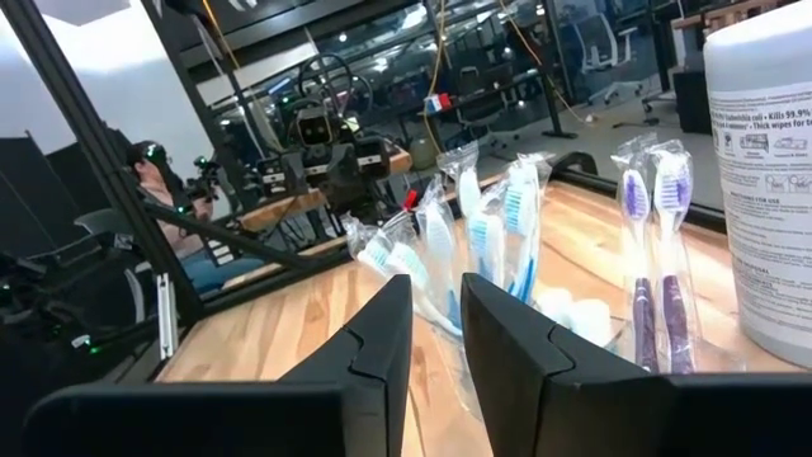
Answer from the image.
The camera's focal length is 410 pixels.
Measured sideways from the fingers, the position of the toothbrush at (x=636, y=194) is 12 cm right.
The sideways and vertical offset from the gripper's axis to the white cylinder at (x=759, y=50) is 18 cm right and 7 cm up.
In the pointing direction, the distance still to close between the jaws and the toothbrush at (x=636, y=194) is 14 cm.
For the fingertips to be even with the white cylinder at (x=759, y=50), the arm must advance 14 cm.
